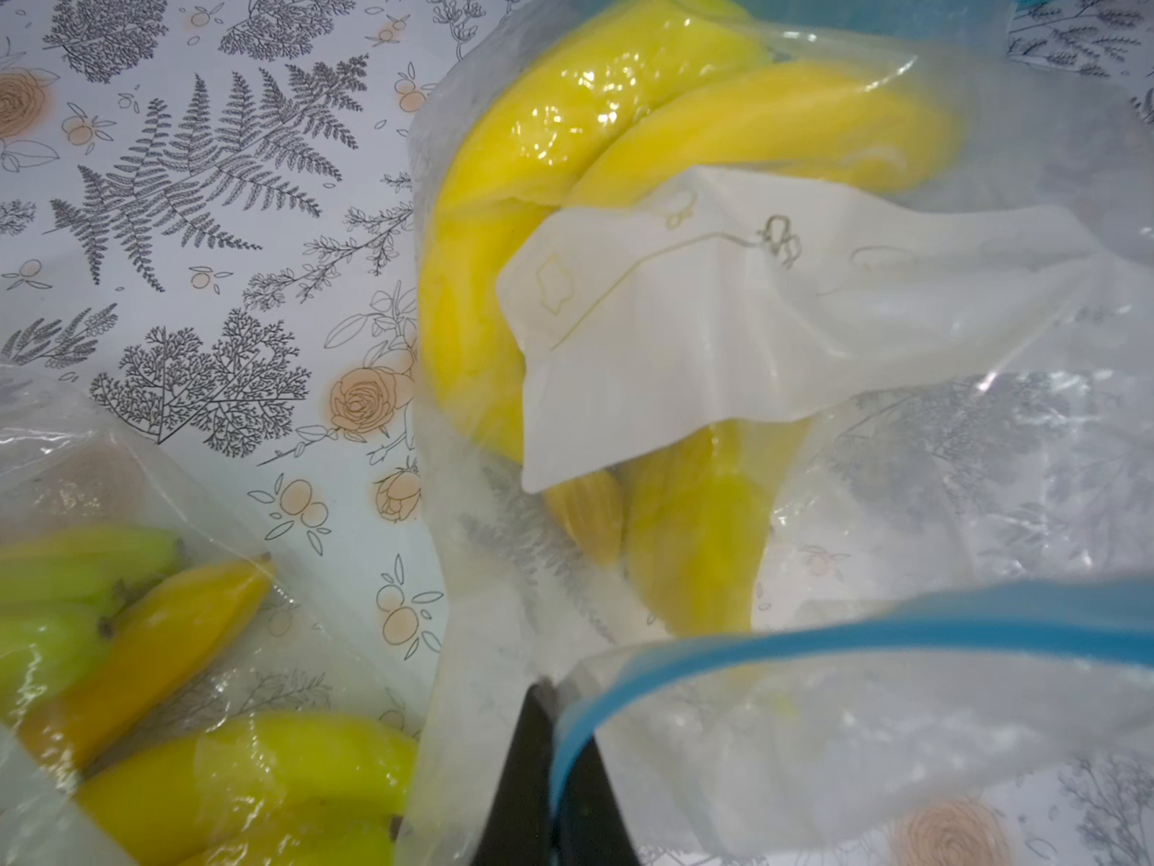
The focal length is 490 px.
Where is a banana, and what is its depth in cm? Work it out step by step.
Pixel: (197, 786)
Edge pixels: (233, 720), (255, 820)
Size in the image = sqrt((255 - 233)^2 + (820 - 720)^2) = 102 px
Actual size: about 2.9 cm
Distance = focal length * actual size / size in the image = 490 * 2.9 / 102 = 13.9 cm
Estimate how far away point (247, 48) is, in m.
0.24
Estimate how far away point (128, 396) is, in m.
0.20
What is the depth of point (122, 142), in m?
0.23
